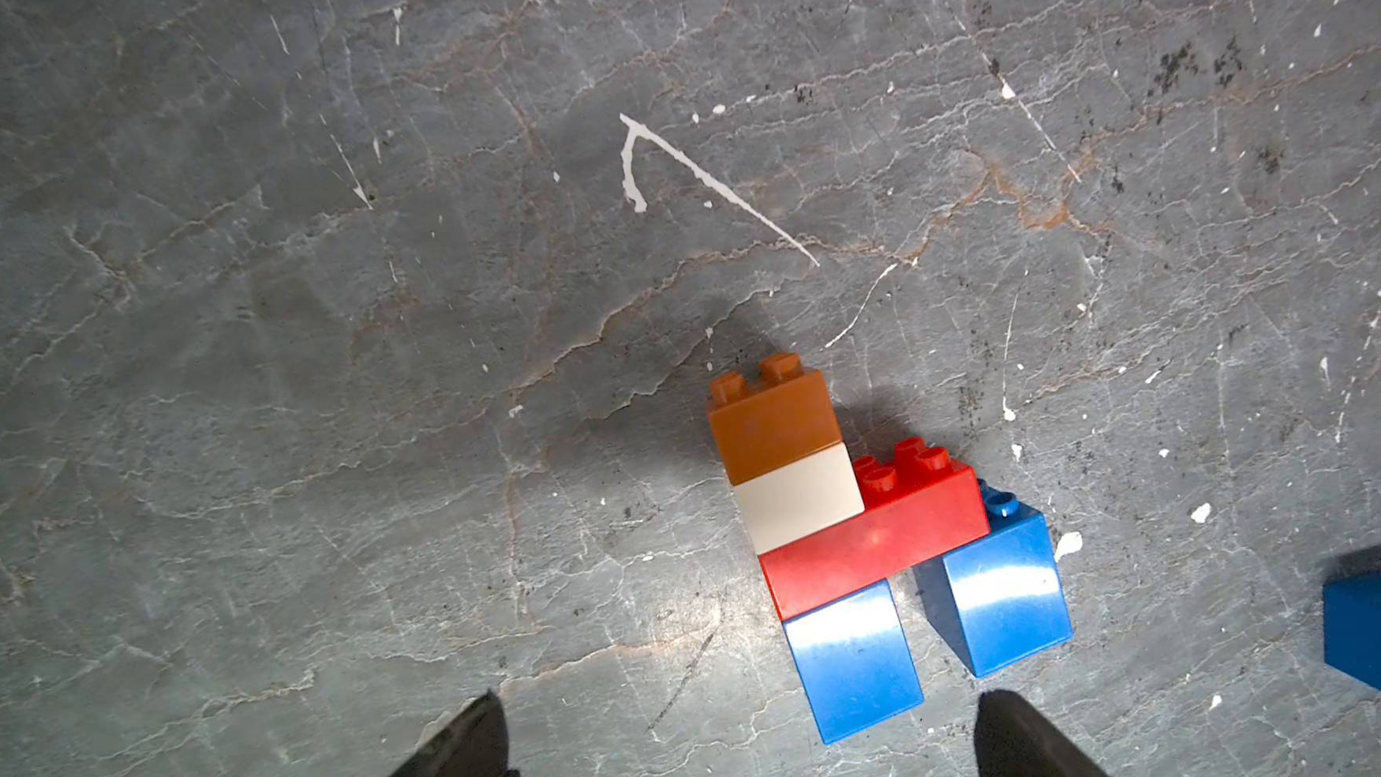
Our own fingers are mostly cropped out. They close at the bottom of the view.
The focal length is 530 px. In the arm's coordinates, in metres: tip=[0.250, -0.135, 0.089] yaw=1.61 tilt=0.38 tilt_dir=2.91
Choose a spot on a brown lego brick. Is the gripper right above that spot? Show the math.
Brown lego brick: at (773, 422)
Spot straight below the gripper: (723, 576)
Offset right in the image ~ 0.011 m
Offset up in the image ~ 0.049 m
Image right, in the arm's axes = (cos(yaw), sin(yaw)) = (cos(1.61), sin(1.61)) = (-0.039, 0.999)
Image up, in the arm's axes = (-sin(yaw), cos(yaw)) = (-0.999, -0.039)
Move = offset right * image right + offset up * image up = 0.011 * (-0.039, 0.999) + 0.049 * (-0.999, -0.039) = (-0.049, 0.009) m
Target = tip + move = (0.250, -0.135) + (-0.049, 0.009) = (0.201, -0.126) m
Distance to move = sqrt((-0.049)**2 + 0.009**2) = 0.050 m
Lined up (within 0.02 m)? 0.050 >= 0.02, so no
